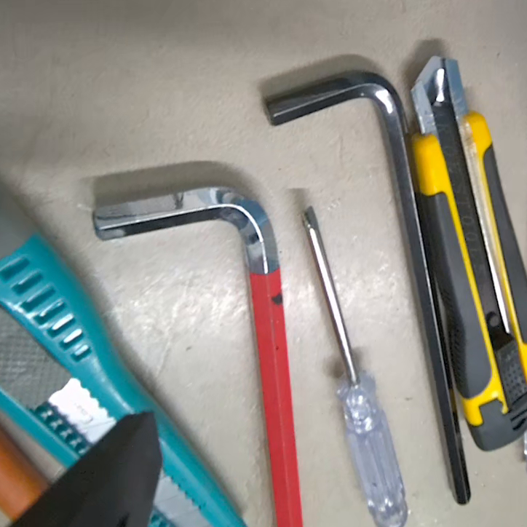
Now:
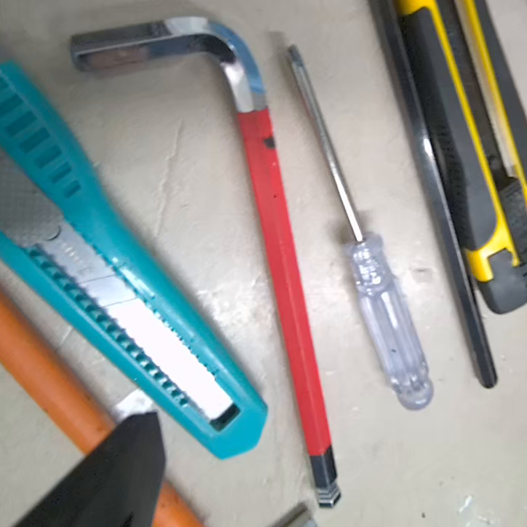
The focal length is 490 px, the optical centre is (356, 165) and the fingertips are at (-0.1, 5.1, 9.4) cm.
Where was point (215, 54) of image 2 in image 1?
[233, 223]
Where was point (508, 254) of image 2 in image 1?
[498, 403]
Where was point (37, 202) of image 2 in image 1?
[48, 369]
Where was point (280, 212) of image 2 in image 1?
[281, 362]
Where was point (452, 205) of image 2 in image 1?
[448, 354]
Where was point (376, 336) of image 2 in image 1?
[359, 466]
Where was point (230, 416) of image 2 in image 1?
out of view
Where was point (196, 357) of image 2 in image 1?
[184, 493]
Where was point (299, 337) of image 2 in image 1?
[286, 472]
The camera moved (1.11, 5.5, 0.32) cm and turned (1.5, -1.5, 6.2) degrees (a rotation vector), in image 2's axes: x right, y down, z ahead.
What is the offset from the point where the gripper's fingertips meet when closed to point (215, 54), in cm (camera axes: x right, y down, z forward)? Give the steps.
Match in image 1: (233, 223)
Lens distortion: small
With the camera's turn undone = (233, 223) rotated by (-1.5, 1.5, -6.2) degrees = (254, 248)
Parallax in y = 248 − 54 = 194 px
Pixels from centre = 248 − 165 = 83 px
Depth = (focal length × move down − pixels from centre × move ahead) / parallax = (490 × 5.5 − 83 × 0.32) / 194 = (2695 − 26.56) / 194 = 2668.44 / 194 = 13.8 cm
Right of the camera ≈ -4.0 cm
Down from the camera ≈ -2.9 cm
From the fingertips = (right, down, depth) − fingertips = (-4.0, -2.9, 13.8) − (-0.1, 5.1, 9.4) = (-3.9, -8.0, 4.4) cm
If I closed now, would that point be between the fingertips? no
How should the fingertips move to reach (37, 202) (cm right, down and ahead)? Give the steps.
Match in image 1: (48, 369)
Lens distortion: small
With the camera's turn undone = (48, 369) rotated by (-1.5, 1.5, -6.2) degrees = (86, 412)
Parallax in y = 412 − 202 = 210 px
Pixels from centre = 412 − 165 = 247 px
Depth = (focal length × move down − pixels from centre × move ahead) / parallax = (490 × 5.5 − 247 × 0.32) / 210 = (2695 − 79.04) / 210 = 2615.96 / 210 = 12.5 cm
Right of the camera = (x − centre x) × depth / focal length = (37 − 356) × 12.5 / 490 = -8.1 cm
Down from the camera = (y − centre y) × depth / focal length = (202 − 165) × 12.5 / 490 = 0.9 cm
From the fingertips = (right, down, depth) − fingertips = (-8.1, 0.9, 12.5) − (-0.1, 5.1, 9.4) = (-8.0, -4.2, 3.1) cm
If I closed now, would that point be between the fingertips? no
